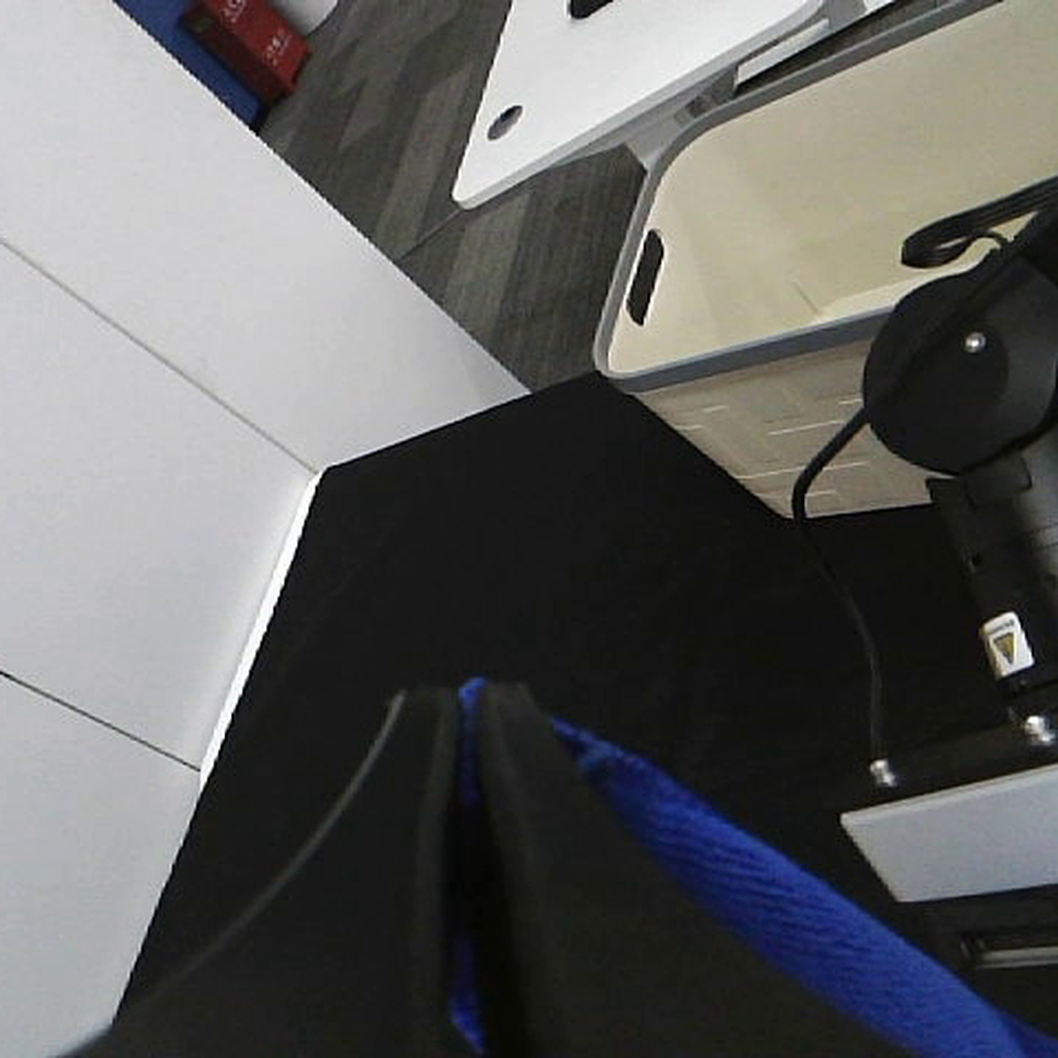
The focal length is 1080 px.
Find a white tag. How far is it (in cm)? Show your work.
Pixel: (1006, 644)
Endpoints: (996, 619), (1017, 670)
Size in pixels = √((1017 - 996)² + (670 - 619)²) = 55 px
Real size ≈ 1.8 cm
Distance = focal length × real size / size in pixels = 1080 × 1.8 / 55 = 35.3 cm
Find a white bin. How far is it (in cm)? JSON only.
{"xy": [781, 208], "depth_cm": 86.9}
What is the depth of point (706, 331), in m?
0.86
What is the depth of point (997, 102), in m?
0.73
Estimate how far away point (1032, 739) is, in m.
0.34
